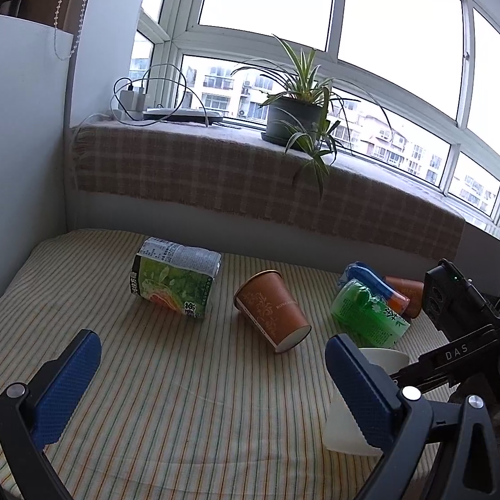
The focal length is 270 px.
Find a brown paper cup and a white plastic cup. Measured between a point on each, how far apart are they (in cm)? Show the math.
Brown paper cup: pixel (265, 299), depth ≈ 30.7 cm
White plastic cup: pixel (353, 441), depth ≈ 16.6 cm
Gap across the image ≈ 12.0 cm
Depth gap = 30.7 − 16.6 = 14.1 cm
Distance = √(gap across the image² + depth gap²) = √(12.0² + 14.1²) = 18.5 cm
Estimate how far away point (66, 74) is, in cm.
37.5
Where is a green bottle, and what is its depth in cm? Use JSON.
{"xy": [363, 311], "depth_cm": 32.7}
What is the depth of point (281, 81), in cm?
52.5
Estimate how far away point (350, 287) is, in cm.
35.0
